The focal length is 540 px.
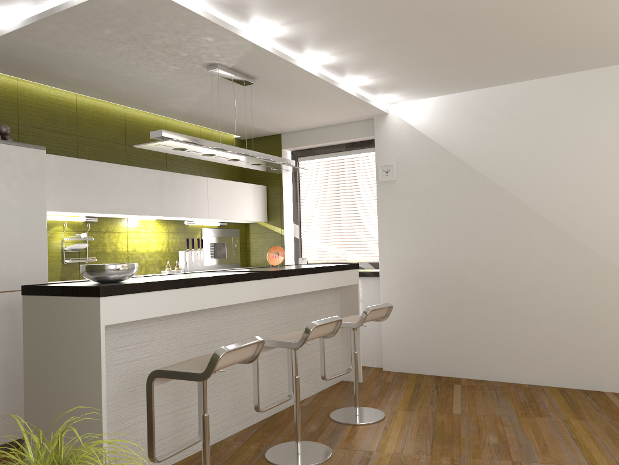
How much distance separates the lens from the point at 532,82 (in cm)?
486

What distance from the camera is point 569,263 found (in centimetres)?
469

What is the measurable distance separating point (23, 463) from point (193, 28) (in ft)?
8.88

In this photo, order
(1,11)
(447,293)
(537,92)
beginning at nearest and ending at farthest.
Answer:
1. (1,11)
2. (537,92)
3. (447,293)

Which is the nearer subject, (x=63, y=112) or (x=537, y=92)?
(x=63, y=112)

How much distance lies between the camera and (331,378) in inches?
162

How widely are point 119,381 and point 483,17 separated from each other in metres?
3.16

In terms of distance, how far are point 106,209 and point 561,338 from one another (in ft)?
13.4

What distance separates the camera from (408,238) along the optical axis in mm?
5446

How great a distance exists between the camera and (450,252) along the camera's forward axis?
523 centimetres

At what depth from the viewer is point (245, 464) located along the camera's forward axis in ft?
10.6

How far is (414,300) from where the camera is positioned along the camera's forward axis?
17.7ft

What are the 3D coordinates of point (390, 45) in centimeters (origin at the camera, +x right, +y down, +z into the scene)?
(59, -137, 393)

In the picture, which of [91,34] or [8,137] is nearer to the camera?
[91,34]

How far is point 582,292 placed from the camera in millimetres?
4638

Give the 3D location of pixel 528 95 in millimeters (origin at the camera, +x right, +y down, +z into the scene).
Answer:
(1994, -1240, 4878)

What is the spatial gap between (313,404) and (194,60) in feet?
9.36

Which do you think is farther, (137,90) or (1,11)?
(137,90)

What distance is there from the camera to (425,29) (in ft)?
12.0

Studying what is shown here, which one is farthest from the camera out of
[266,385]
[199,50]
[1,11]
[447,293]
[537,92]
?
[447,293]

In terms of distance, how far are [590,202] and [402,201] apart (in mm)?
1706

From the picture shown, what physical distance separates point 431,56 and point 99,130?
9.70ft

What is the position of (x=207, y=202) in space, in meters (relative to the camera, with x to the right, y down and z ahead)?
(-1.05, -0.31, 5.55)
